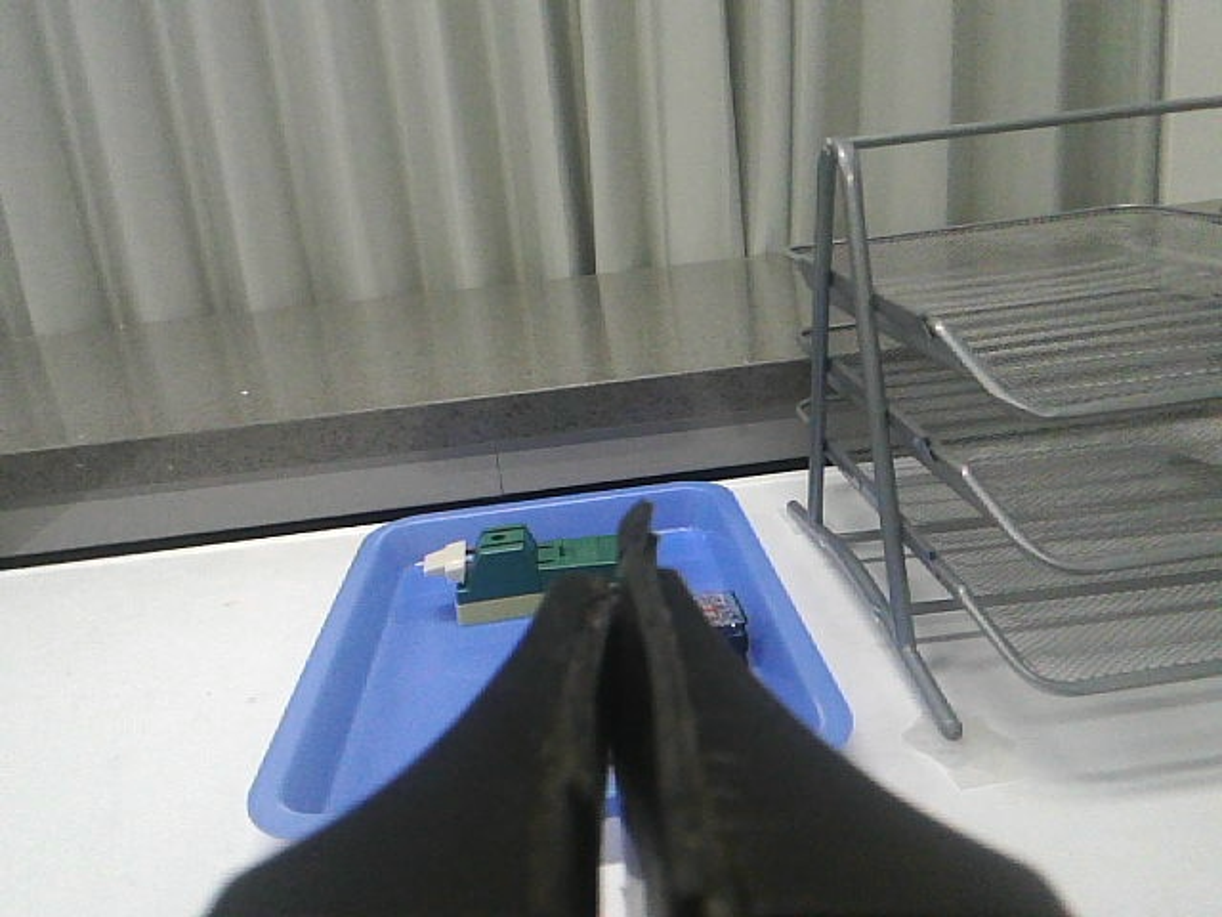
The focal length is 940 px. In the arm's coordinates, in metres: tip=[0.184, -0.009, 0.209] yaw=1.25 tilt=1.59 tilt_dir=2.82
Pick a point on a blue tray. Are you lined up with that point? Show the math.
Blue tray: pixel (365, 709)
Where the gripper would land, going straight down: below the image
Gap right in the image ≈ -0.129 m
Gap up in the image ≈ 0.312 m
Image right, in the arm's axes = (cos(yaw), sin(yaw)) = (cos(1.25), sin(1.25)) = (0.315, 0.949)
Image up, in the arm's axes = (-sin(yaw), cos(yaw)) = (-0.949, 0.315)
Move = gap right × image right + gap up × image up = -0.129 × (0.315, 0.949) + 0.312 × (-0.949, 0.315) = (-0.337, -0.024) m
Target = tip + move = (0.184, -0.009) + (-0.337, -0.024) = (-0.153, -0.033) m
Distance to move = √((-0.337)² + (-0.024)²) = 0.338 m
Lined up (within 0.02 m)? 0.338 ≥ 0.02, so no
